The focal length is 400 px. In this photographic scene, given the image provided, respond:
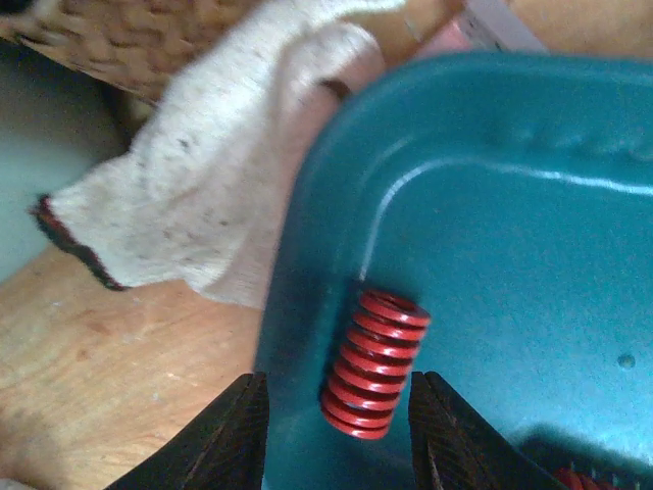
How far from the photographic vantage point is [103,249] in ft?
0.642

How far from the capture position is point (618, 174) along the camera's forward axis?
14.6 cm

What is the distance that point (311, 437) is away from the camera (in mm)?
167

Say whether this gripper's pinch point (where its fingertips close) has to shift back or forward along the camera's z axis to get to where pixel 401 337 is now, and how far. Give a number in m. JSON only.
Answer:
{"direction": "forward", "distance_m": 0.053}

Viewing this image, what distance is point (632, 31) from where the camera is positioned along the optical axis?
152 millimetres

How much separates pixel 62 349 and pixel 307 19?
0.731ft

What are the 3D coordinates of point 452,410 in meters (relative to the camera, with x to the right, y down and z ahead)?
(0.021, 0.028, 0.069)

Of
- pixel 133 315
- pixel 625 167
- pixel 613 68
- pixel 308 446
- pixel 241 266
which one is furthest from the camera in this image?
pixel 133 315

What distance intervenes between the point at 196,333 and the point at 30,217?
3.65 inches

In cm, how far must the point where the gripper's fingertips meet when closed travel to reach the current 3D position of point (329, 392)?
6.7

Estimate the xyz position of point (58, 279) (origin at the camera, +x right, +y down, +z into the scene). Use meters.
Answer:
(-0.161, 0.017, 0.230)

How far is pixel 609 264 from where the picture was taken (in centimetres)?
15.1

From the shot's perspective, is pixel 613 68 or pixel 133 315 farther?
pixel 133 315

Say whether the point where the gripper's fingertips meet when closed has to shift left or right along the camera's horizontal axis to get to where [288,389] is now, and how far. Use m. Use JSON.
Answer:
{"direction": "left", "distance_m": 0.018}

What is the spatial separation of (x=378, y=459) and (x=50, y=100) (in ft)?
0.676

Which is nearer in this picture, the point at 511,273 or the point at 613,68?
the point at 613,68

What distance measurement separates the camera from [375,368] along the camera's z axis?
14.8cm

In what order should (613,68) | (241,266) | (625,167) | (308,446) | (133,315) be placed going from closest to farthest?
(613,68) < (625,167) < (308,446) < (241,266) < (133,315)

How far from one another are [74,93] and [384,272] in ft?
0.538

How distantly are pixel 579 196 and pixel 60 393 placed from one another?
287 millimetres

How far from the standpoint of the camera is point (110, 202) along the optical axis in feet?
0.599

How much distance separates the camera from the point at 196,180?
175 mm

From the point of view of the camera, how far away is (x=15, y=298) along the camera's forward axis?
23.9 centimetres

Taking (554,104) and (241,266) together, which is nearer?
(554,104)

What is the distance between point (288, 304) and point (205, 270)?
0.073 m

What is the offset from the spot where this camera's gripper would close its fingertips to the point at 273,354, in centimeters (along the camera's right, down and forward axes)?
(-2.1, 0.3, 4.2)

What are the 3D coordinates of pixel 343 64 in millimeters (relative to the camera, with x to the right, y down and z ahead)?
(4, -68, 145)
